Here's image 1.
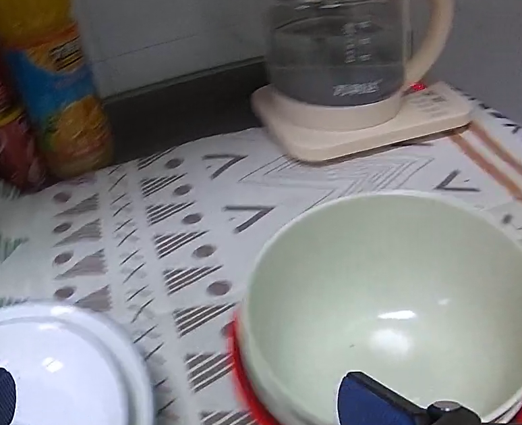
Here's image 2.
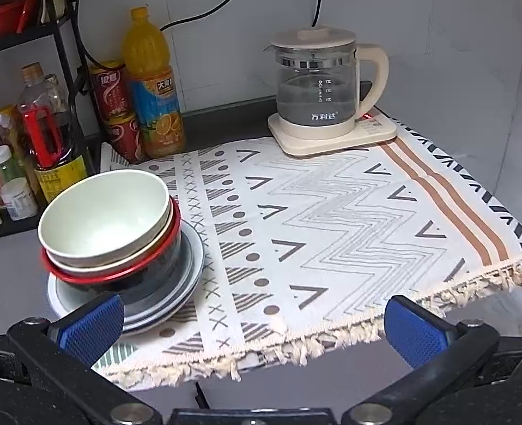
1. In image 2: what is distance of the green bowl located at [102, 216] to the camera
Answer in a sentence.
The distance between the lens and the green bowl located at [102, 216] is 46.1 centimeters.
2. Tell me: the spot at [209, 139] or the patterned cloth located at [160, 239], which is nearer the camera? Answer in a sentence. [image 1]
Between the spot at [209, 139] and the patterned cloth located at [160, 239], the lens is nearest to the patterned cloth located at [160, 239].
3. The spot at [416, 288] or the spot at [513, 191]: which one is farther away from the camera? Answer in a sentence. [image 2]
Of the spot at [416, 288] and the spot at [513, 191], the more remote from the camera is the spot at [513, 191].
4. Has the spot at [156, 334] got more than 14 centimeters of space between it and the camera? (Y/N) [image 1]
Y
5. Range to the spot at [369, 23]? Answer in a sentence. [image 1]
The camera sees the spot at [369, 23] at a depth of 41.7 centimeters.
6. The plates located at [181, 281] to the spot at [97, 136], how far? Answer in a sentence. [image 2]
The real-world distance between the plates located at [181, 281] and the spot at [97, 136] is approximately 42.5 centimeters.
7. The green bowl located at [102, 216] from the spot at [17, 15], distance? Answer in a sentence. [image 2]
From the green bowl located at [102, 216] to the spot at [17, 15] it is 32.7 centimeters.
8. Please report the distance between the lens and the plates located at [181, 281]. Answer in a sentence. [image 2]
The range from the camera to the plates located at [181, 281] is 42.8 centimeters.
